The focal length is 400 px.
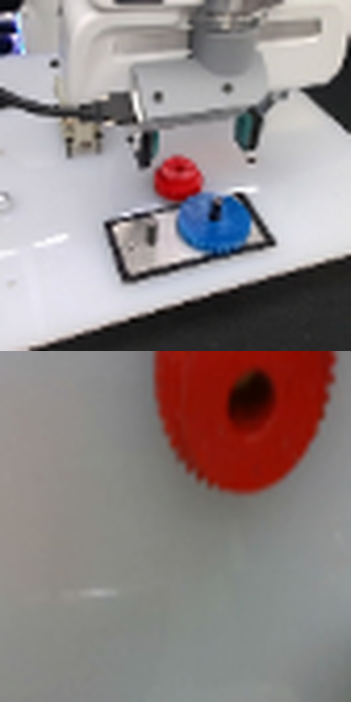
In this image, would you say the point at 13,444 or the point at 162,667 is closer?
the point at 13,444

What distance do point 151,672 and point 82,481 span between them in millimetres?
152

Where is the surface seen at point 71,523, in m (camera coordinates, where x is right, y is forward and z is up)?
(-0.064, 0.245, 0.002)

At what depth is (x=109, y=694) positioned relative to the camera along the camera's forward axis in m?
0.281

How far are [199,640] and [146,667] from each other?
0.044m

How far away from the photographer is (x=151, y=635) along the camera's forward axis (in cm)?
28.4

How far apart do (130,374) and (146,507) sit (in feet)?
0.288

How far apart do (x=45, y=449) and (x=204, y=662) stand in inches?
7.69

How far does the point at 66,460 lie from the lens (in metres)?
0.235

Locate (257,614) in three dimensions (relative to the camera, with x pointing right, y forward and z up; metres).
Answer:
(0.066, 0.315, -0.070)

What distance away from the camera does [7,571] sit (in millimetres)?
228

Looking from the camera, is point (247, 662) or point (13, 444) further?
point (247, 662)

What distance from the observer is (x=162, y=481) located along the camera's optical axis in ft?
0.888

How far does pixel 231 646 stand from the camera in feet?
1.015

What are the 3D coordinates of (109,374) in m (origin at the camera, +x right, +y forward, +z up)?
(-0.041, 0.237, 0.093)

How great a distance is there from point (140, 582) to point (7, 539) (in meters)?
0.095

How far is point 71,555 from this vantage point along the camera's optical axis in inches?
9.71

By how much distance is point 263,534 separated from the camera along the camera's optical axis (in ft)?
0.990

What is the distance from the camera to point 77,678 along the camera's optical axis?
265 mm

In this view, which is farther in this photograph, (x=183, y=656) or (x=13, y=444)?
(x=183, y=656)

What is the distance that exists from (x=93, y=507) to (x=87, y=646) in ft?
0.309
